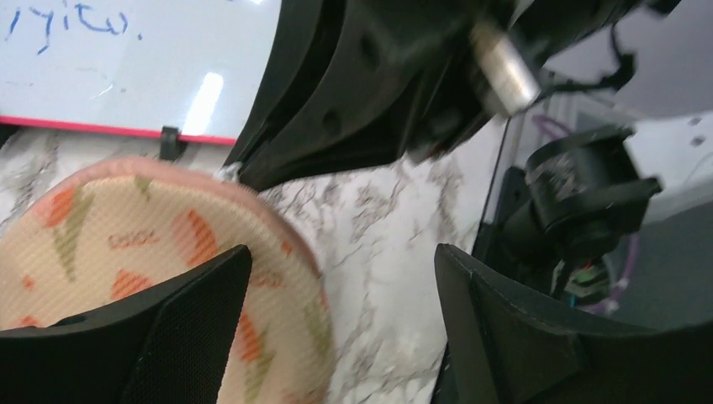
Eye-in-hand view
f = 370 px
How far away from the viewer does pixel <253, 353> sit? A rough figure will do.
Roughly 15 cm.
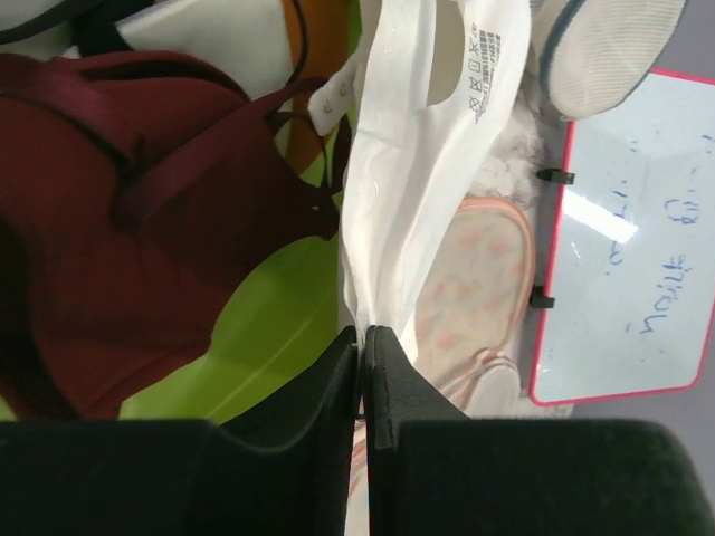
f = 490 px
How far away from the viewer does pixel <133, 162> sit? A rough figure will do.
Roughly 15 cm.
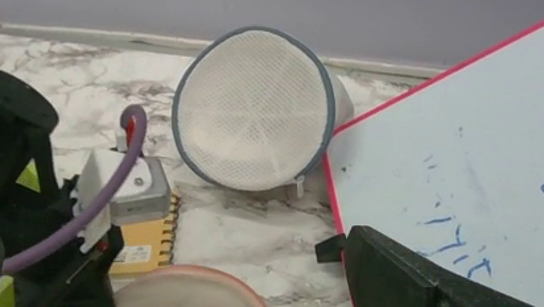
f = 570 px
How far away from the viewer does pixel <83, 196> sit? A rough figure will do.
Roughly 39 cm.
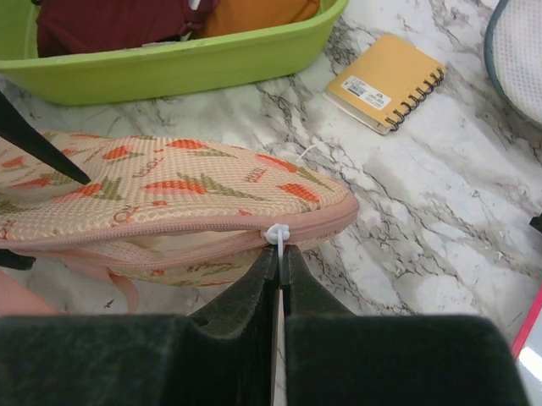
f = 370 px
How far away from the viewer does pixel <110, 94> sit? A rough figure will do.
Roughly 37 cm.
